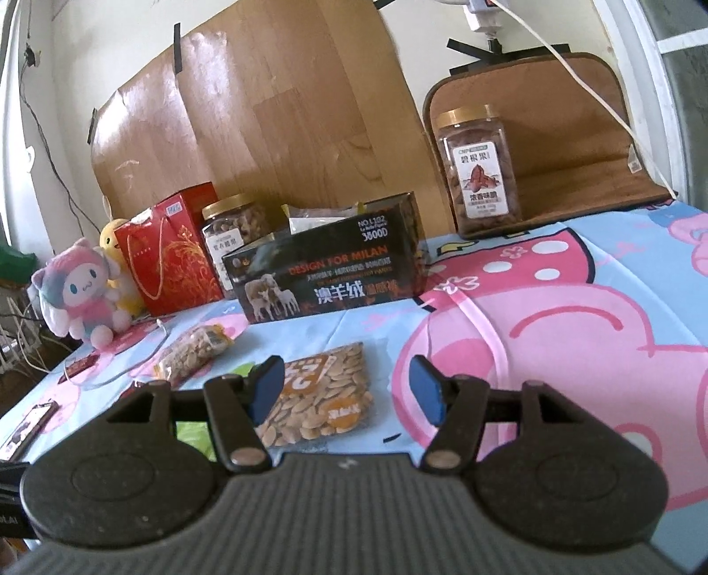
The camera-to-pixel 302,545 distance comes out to 4 cm.
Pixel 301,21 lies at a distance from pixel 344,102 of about 18 cm.
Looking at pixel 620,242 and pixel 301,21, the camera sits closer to pixel 620,242.
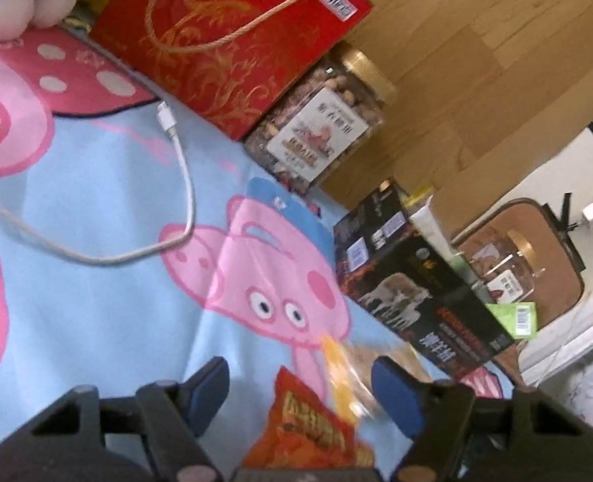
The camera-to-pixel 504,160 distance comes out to 50 cm.
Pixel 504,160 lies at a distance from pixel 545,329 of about 45 cm.
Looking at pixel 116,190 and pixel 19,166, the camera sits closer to pixel 19,166.
